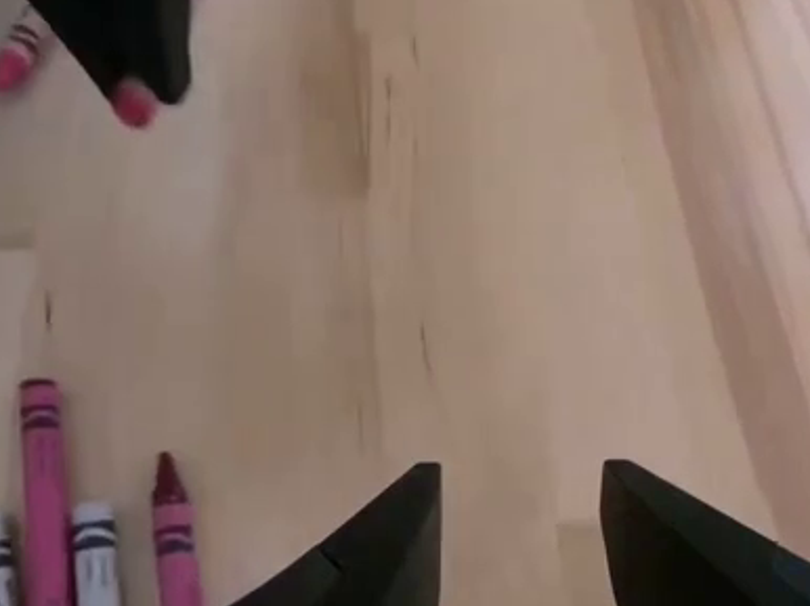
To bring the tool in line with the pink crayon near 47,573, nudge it left.
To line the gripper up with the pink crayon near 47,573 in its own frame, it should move 10 centimeters left and 4 centimeters down.
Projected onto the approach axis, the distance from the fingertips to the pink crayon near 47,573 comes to 3 centimeters.
